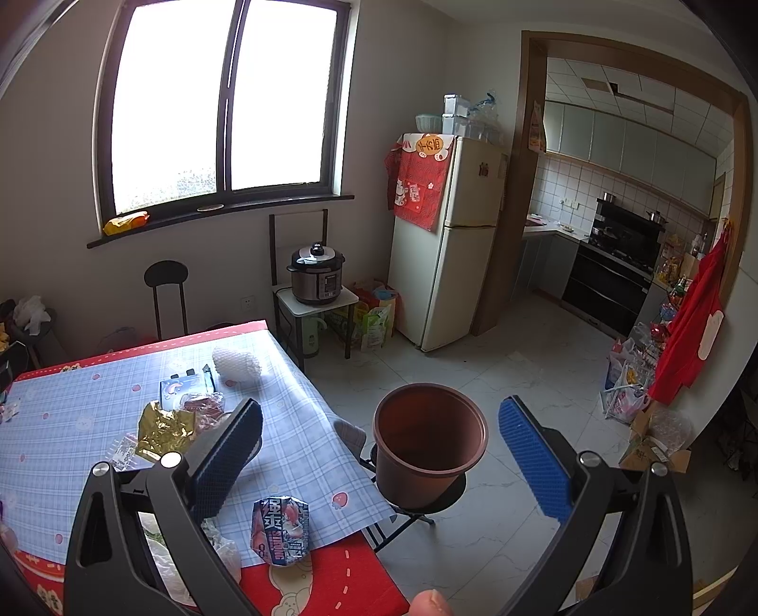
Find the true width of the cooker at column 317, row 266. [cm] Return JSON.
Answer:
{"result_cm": 27.6}
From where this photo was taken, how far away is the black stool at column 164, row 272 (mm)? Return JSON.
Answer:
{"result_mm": 1086}
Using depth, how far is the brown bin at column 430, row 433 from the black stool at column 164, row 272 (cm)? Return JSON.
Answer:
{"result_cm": 129.7}
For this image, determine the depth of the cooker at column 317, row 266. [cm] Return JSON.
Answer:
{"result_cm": 139.0}
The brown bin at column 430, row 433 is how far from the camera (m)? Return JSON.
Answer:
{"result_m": 0.748}
